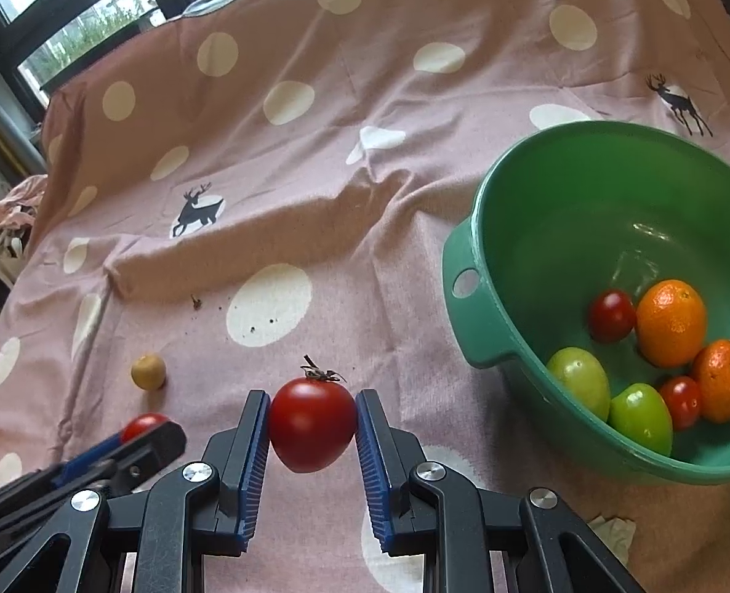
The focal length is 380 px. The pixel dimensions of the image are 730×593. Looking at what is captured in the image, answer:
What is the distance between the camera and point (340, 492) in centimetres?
17.5

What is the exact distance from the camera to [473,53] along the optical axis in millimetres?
399

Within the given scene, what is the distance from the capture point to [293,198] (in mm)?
283

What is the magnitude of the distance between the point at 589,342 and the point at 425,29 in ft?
1.467

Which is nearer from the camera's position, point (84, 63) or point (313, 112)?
point (313, 112)

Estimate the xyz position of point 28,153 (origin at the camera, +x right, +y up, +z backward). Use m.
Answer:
(-1.038, 0.470, -0.778)

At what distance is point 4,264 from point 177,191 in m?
0.501

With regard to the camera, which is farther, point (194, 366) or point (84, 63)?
point (84, 63)

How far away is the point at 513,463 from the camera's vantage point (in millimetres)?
150

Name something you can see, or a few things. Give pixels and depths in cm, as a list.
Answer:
- green bowl [476, 257]: 14.7 cm
- stemmed tomato [312, 423]: 10.6 cm

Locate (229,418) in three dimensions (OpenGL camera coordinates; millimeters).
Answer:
(-83, -76, -217)

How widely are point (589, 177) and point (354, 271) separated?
173 mm

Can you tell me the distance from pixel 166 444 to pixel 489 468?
0.455ft

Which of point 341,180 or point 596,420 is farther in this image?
point 341,180

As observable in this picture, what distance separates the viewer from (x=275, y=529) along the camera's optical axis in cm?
16.7

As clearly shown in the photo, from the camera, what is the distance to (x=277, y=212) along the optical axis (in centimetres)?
28.2

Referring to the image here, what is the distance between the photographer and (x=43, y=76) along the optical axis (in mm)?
824

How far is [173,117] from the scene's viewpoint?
488mm
